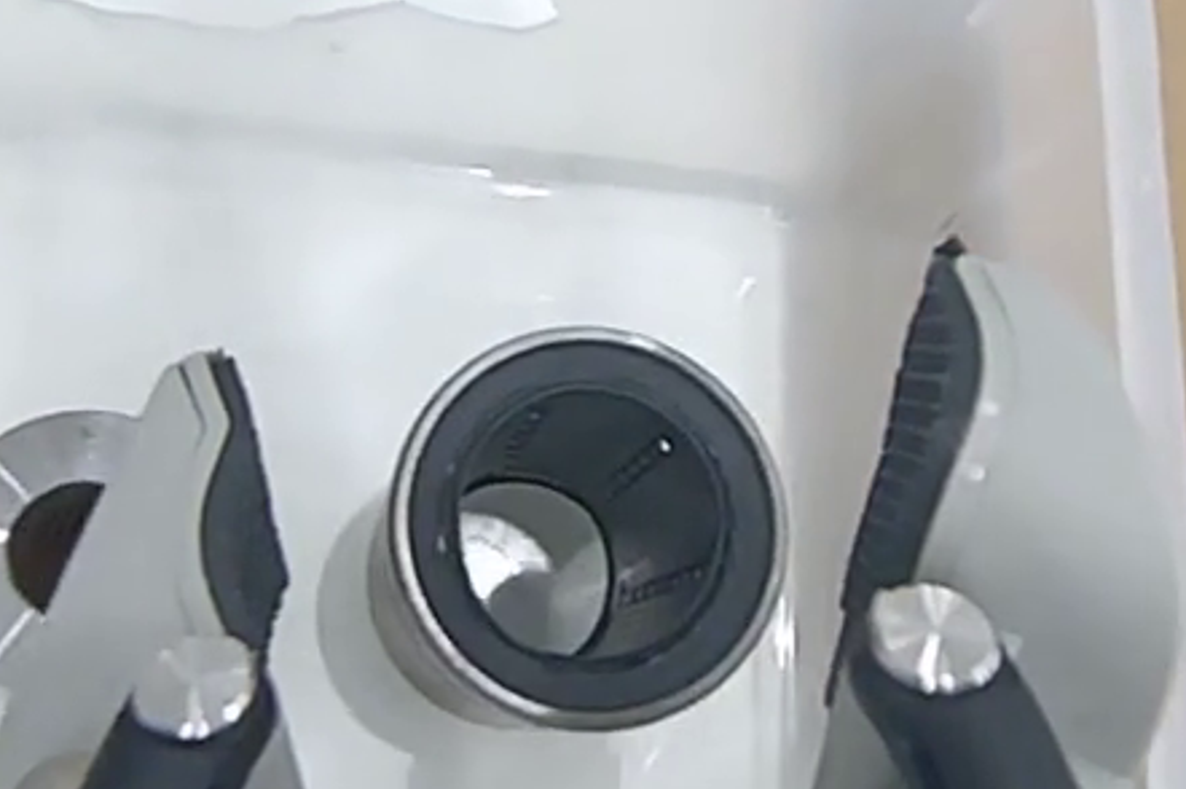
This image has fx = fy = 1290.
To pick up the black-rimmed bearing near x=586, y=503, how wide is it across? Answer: 5.0 cm
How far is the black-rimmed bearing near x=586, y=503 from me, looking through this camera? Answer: 18.8 cm
